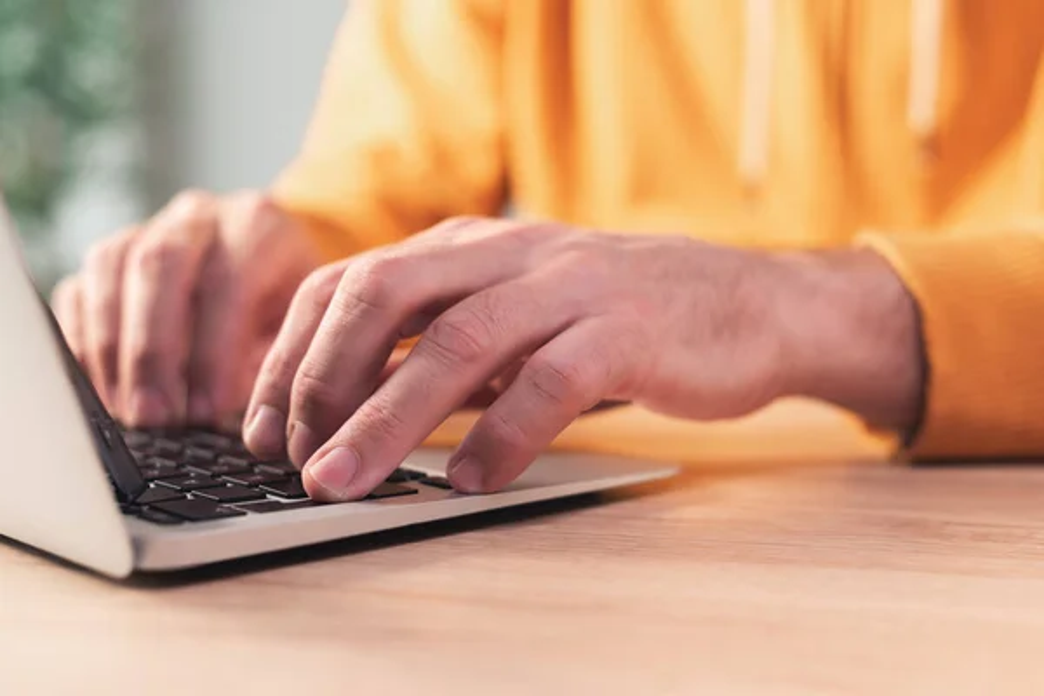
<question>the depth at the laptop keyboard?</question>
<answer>610 millimeters.</answer>
